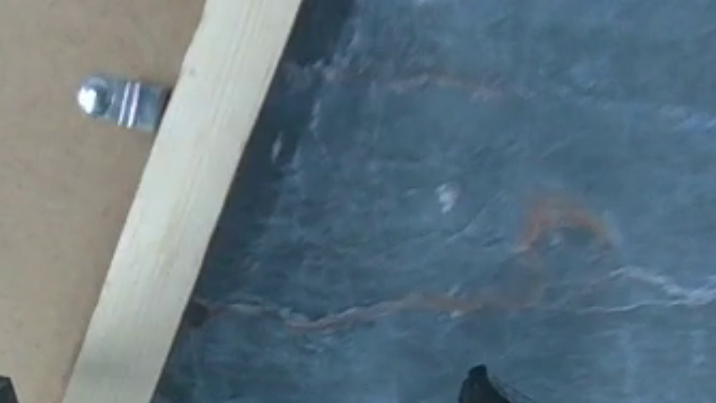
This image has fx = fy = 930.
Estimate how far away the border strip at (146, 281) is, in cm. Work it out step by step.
Physical size ≈ 1.4 cm
Edge pixels: (110, 268), (186, 297)
Apparent size = √((186 − 110)² + (297 − 268)²) = 81 px
Depth = focal length × physical size / apparent size = 930 × 1.4 / 81 = 16.1 cm
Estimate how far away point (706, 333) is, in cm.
17.6
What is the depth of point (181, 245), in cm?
16.0
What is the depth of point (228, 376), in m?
0.180
